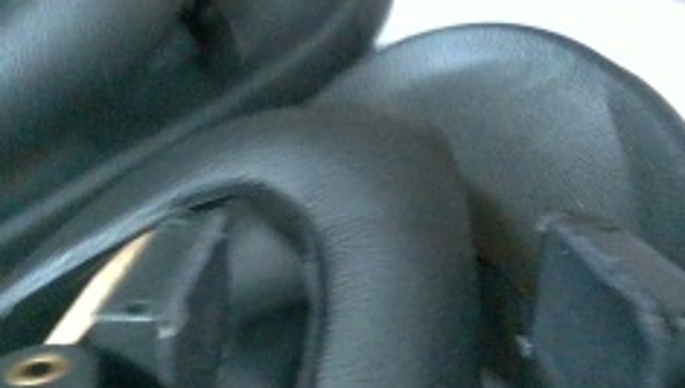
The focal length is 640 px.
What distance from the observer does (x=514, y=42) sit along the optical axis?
171 mm

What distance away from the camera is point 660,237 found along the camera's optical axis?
13.2cm

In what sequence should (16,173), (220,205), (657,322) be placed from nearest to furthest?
(657,322), (220,205), (16,173)

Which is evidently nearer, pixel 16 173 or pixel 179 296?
pixel 179 296

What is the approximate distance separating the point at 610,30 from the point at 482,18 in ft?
0.120

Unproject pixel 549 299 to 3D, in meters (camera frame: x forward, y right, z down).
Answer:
(0.095, 0.031, 0.016)

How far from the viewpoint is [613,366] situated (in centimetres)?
7.6

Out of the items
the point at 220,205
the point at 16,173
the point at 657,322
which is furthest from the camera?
the point at 16,173

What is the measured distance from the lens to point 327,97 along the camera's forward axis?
0.174m

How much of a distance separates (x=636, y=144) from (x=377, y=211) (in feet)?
0.299

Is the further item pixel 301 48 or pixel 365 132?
pixel 301 48

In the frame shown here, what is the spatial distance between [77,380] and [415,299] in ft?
0.138

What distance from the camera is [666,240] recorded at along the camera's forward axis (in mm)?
131

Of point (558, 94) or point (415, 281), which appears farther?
point (558, 94)

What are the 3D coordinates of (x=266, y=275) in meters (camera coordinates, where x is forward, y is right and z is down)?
(0.107, -0.013, 0.014)

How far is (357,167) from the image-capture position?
97 millimetres

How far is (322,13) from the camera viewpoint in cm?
18.0

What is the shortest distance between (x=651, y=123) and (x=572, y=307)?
3.45 inches

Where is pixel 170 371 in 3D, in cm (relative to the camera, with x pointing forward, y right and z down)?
(6.8, -1.9, 2.0)

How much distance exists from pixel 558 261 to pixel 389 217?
0.025 metres

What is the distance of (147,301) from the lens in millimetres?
71

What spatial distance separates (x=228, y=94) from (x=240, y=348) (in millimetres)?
76

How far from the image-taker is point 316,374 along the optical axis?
0.078m
